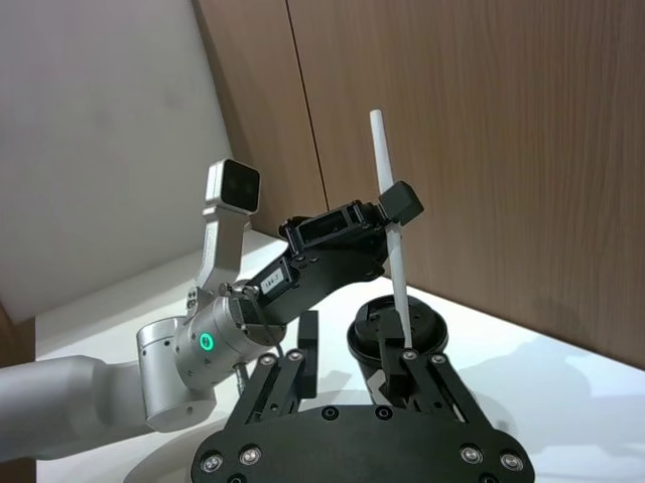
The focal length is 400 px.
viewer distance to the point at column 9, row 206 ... 74.9cm
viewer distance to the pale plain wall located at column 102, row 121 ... 79.8cm
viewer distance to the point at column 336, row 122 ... 60.4cm
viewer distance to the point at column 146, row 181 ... 87.7cm
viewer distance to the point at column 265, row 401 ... 13.3cm
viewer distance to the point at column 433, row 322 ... 33.8cm
